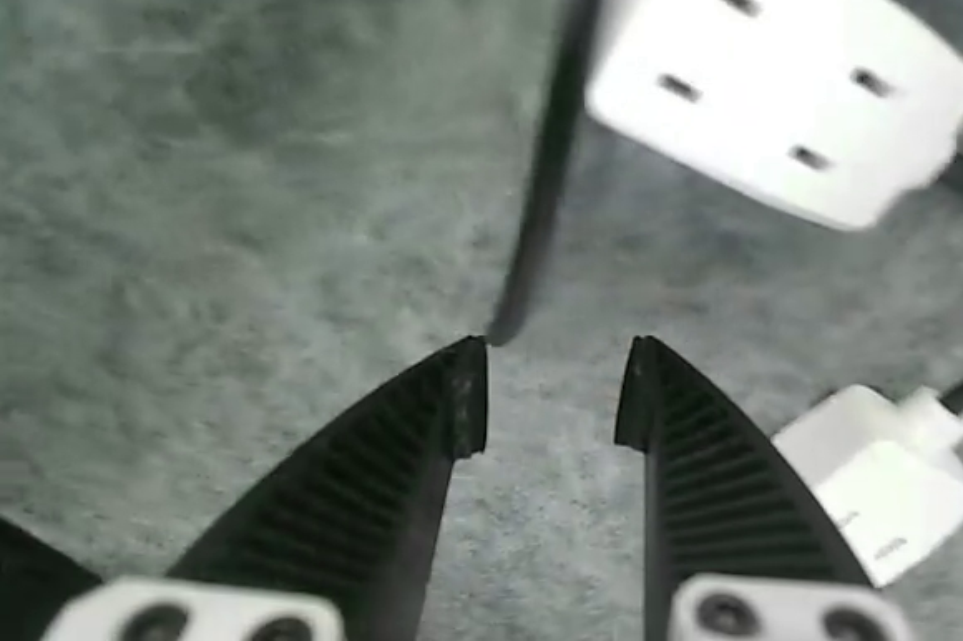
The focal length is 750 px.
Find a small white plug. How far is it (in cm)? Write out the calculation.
Location: (880, 465)
Opposite edges: (842, 393), (946, 537)
Span in the image = sqrt((946 - 842)^2 + (537 - 393)^2) = 178 px
Physical span: about 3.8 cm
Depth = focal length * physical span / span in the image = 750 * 3.8 / 178 = 16.0 cm
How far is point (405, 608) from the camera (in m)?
0.089
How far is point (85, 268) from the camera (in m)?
0.140
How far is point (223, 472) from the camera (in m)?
0.166
